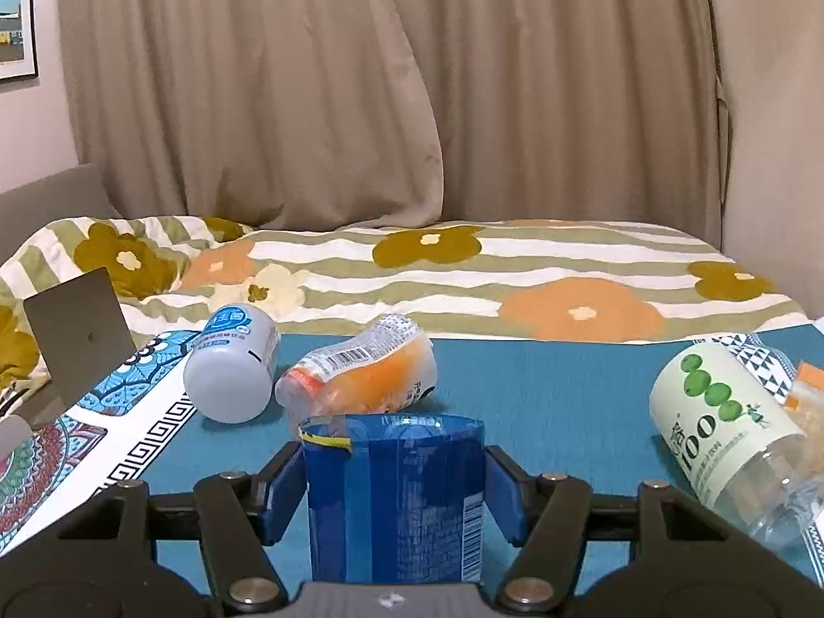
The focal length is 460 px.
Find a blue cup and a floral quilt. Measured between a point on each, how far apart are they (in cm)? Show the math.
Blue cup: at (395, 483), depth ≈ 11.0 cm
Floral quilt: at (513, 278), depth ≈ 87.5 cm
Gap across the image ≈ 29.4 cm
Depth gap = 87.5 - 11.0 = 76.5 cm
Straight-line distance = √(gap across the image² + depth gap²) = √(29.4² + 76.5²) = 82.0 cm
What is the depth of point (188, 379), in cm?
27.1
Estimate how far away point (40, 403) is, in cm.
64.9
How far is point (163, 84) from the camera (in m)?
1.213
